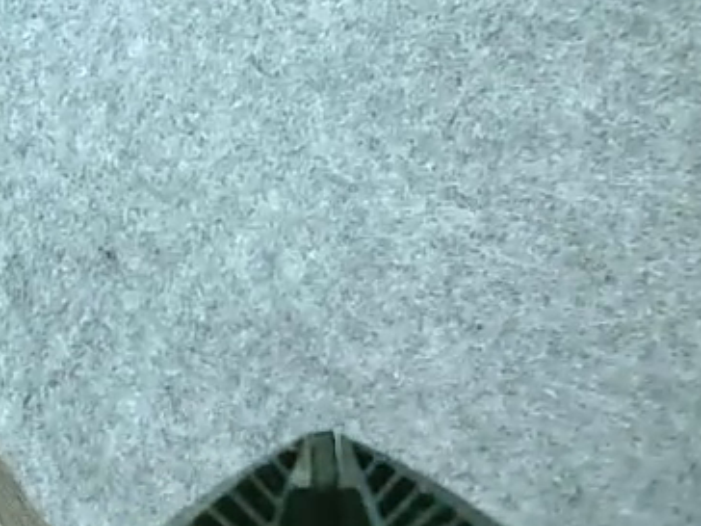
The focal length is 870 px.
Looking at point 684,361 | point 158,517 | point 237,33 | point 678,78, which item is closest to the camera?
point 684,361

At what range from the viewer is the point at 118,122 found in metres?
0.316

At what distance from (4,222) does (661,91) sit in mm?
234

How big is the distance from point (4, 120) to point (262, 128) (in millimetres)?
123

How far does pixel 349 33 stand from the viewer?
0.278 meters

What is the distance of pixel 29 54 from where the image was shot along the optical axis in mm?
350

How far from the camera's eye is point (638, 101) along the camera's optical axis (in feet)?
0.741

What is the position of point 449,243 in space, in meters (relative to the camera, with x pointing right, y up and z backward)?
(0.027, 0.005, -0.240)

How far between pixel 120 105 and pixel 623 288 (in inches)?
7.57

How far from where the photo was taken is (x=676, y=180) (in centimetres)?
21.5

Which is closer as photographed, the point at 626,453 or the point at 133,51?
the point at 626,453

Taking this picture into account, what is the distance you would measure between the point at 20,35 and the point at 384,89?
0.172 meters

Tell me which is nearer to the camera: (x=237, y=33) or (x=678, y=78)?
(x=678, y=78)

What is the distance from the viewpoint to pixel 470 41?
25.5cm

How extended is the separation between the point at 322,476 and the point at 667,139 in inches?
5.64

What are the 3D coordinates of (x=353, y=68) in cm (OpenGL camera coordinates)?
(0.1, 6.0, -27.3)

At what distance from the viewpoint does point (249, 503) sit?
11.4cm

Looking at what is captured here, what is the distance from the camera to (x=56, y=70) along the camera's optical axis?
34.0 cm

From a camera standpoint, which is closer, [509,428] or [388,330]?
[509,428]

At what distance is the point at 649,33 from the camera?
23.0 centimetres

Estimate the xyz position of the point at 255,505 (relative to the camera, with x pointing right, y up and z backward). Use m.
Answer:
(-0.013, -0.032, -0.114)

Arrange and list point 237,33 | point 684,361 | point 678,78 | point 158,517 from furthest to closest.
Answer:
1. point 237,33
2. point 158,517
3. point 678,78
4. point 684,361

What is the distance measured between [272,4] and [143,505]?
16.7 centimetres
